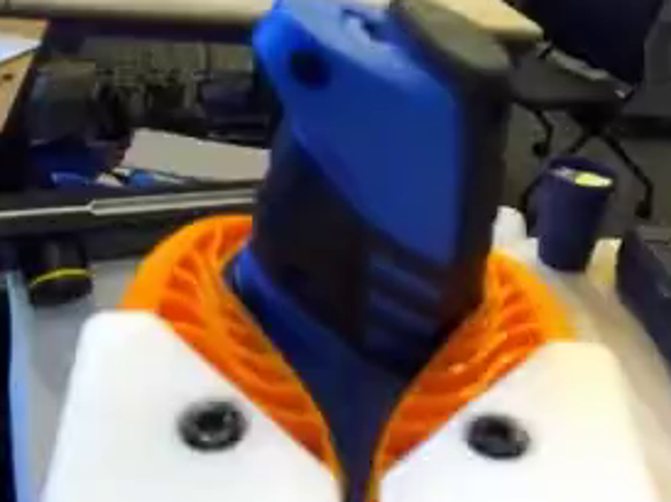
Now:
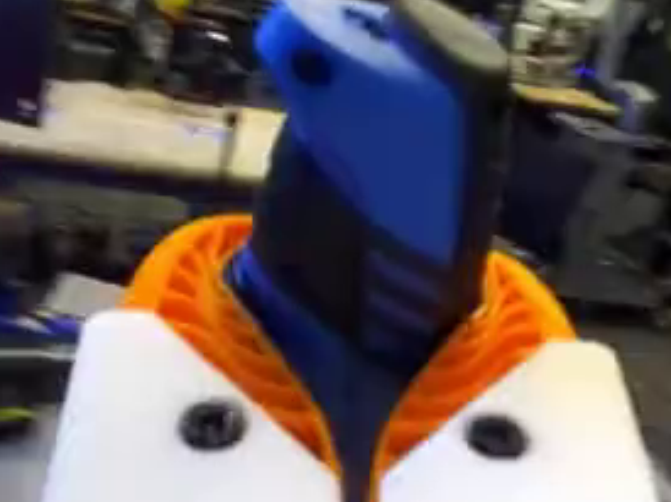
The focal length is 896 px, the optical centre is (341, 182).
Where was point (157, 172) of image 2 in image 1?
[218, 22]
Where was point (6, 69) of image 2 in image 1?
out of view
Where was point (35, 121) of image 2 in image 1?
out of view
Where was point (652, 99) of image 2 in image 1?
out of view
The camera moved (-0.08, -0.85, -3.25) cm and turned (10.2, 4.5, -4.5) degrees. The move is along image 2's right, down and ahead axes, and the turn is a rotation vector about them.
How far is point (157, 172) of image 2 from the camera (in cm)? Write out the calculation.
In image 1: (218, 22)
Lens distortion: small
Corrected for the turn = (218, 22) rotated by (-10.2, -4.5, 4.5) degrees = (155, 170)
Shift in x = 155 − 157 = -2 px, too small to triangulate
Depth ≈ 202.1 cm
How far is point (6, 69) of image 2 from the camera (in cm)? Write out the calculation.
In image 1: out of view, so can't triangulate
Depth ≈ 151.6 cm
